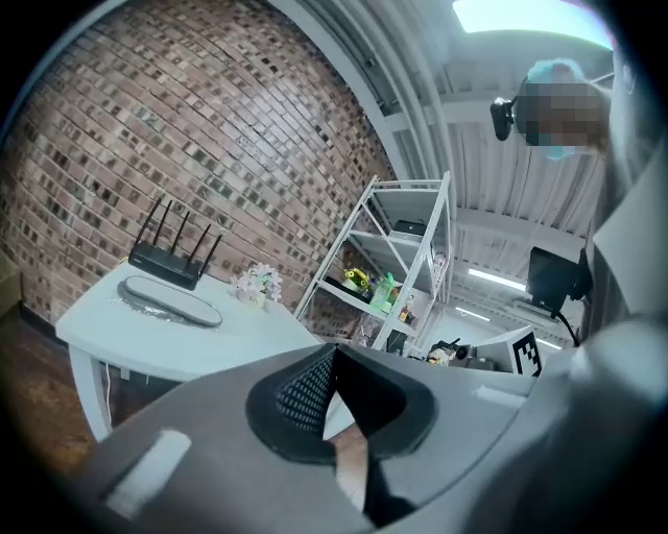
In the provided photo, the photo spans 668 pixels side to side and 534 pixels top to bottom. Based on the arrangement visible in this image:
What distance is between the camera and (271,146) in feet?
2.23

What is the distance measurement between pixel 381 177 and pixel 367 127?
469mm

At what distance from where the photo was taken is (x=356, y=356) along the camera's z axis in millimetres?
95

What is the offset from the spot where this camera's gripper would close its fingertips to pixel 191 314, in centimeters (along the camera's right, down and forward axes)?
(-38.4, 7.6, 21.5)

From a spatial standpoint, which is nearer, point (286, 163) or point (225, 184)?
point (225, 184)

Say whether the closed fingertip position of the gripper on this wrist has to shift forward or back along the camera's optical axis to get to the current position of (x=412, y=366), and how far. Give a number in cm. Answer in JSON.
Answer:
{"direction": "back", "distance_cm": 4.2}

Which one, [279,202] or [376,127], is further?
[376,127]

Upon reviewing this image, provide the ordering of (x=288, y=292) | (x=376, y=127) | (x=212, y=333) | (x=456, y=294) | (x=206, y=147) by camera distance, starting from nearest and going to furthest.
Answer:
1. (x=212, y=333)
2. (x=206, y=147)
3. (x=288, y=292)
4. (x=376, y=127)
5. (x=456, y=294)

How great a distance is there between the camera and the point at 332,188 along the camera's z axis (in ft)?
3.34

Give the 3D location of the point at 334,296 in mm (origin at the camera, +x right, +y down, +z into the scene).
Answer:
(13, 262, 1321)

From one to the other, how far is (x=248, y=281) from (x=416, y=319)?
134.9cm

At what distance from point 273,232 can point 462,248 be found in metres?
3.60

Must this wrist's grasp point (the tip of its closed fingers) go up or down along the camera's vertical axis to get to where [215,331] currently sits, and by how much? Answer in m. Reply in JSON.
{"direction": "down", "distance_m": 0.120}

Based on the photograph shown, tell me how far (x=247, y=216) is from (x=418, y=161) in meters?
1.91

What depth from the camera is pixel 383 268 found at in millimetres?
1543

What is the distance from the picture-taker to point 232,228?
2.245 ft

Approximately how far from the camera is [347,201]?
1.14 metres

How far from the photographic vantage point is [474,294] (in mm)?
3666

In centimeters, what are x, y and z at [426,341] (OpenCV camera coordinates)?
(308.0, 249.9, 445.2)

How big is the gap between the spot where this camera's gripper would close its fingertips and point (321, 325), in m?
1.29

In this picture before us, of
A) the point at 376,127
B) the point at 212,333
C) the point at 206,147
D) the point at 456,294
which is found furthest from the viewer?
the point at 456,294

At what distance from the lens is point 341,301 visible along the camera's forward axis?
4.614 ft

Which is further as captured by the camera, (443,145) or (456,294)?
(456,294)

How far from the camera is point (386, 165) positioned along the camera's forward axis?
1354mm

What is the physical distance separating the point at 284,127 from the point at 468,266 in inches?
165.71

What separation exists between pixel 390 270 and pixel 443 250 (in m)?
0.54

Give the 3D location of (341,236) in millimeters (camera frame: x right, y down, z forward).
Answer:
(64, -215, 1115)
